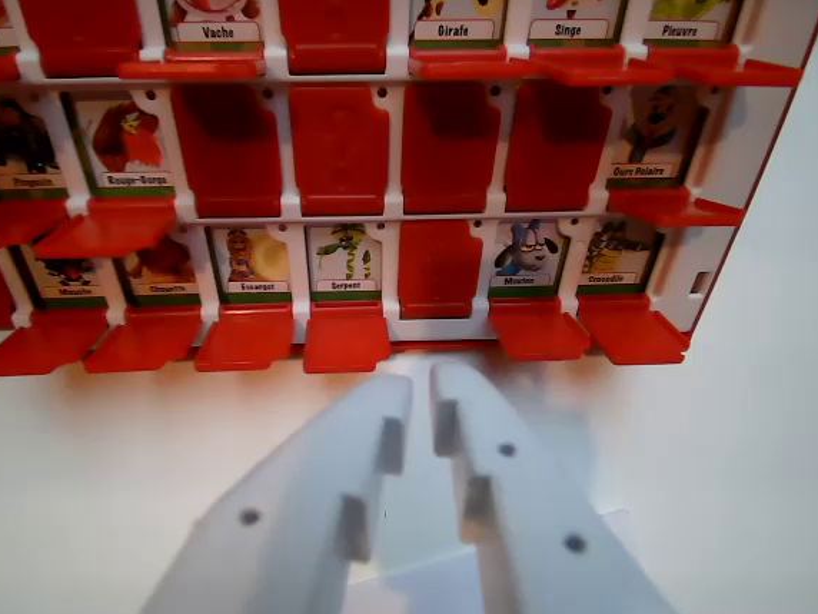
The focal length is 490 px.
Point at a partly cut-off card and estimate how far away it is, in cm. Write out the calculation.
Pixel: (250, 259)
Opposite edges: (215, 267), (288, 263)
Size in pixels = √((288 − 215)² + (267 − 263)²) = 73 px
Real size ≈ 2.5 cm
Distance = focal length × real size / size in pixels = 490 × 2.5 / 73 = 16.8 cm
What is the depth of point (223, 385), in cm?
18.8
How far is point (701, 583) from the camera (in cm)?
17.4
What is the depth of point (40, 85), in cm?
12.8
